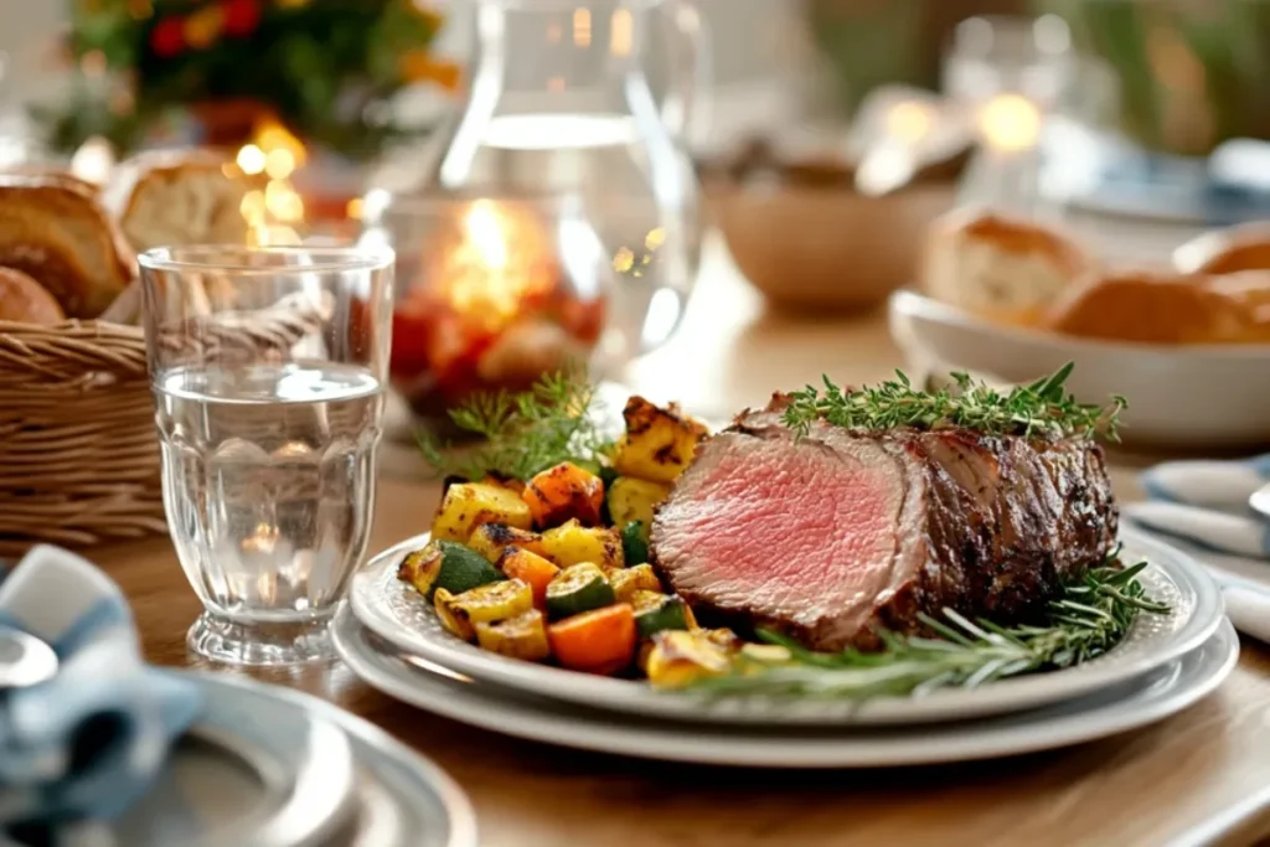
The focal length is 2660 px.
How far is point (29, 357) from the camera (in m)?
0.935
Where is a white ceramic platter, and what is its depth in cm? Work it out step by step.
Pixel: (785, 739)
Opposite edges: (354, 670), (1204, 695)
Size in the image = √((1204 - 354)² + (695 - 670)²) = 850 px
Actual size ≈ 25.1 cm
Depth = focal length · actual size / size in the image = 2660 · 25.1 / 850 = 78.5 cm
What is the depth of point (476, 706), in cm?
79.4
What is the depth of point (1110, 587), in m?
0.875
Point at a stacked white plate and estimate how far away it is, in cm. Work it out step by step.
Pixel: (805, 723)
Opposite edges: (355, 672), (1218, 685)
Size in the image = √((1218 - 355)² + (685 - 672)²) = 863 px
Actual size ≈ 25.7 cm
Depth = focal length · actual size / size in the image = 2660 · 25.7 / 863 = 79.2 cm
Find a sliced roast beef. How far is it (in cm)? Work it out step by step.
Pixel: (881, 527)
Opposite edges: (651, 538), (1113, 516)
Size in the image = √((1113 - 651)² + (538 - 516)²) = 463 px
Actual size ≈ 14.9 cm
Depth = focal length · actual size / size in the image = 2660 · 14.9 / 463 = 85.6 cm
